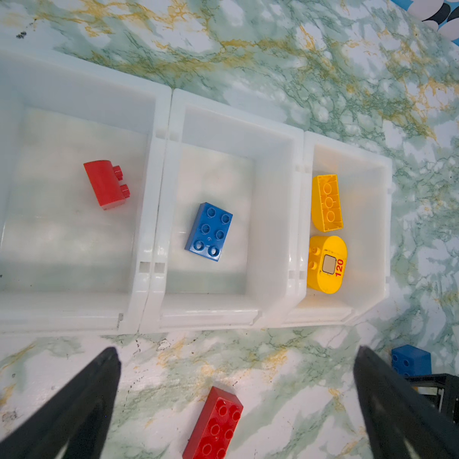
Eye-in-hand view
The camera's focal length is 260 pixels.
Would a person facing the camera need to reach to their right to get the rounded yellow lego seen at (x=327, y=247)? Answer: No
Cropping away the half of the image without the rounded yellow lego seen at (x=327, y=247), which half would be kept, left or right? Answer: Right
